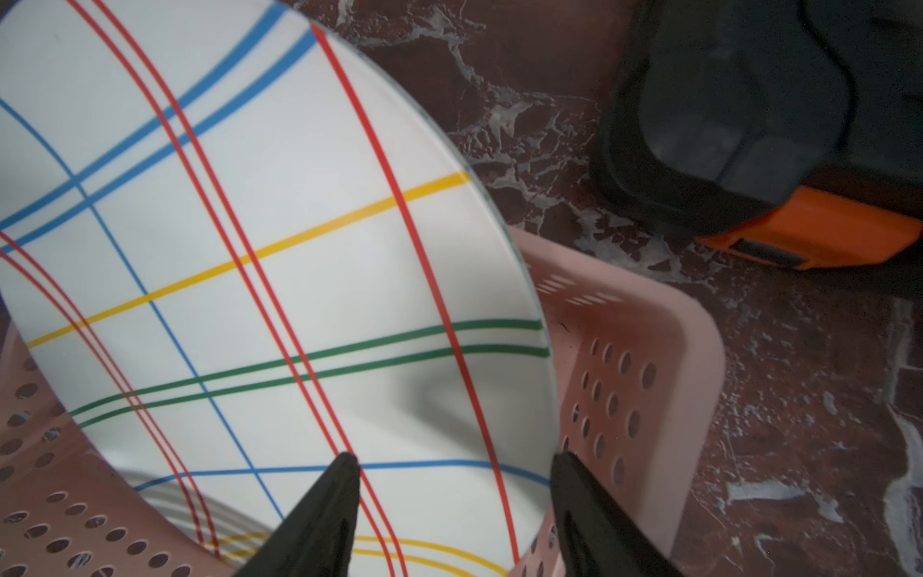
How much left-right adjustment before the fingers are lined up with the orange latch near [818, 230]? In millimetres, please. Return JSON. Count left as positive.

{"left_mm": -116}

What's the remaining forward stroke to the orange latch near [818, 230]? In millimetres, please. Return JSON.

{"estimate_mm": 38}

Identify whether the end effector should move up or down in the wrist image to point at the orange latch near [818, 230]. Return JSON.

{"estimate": "up"}

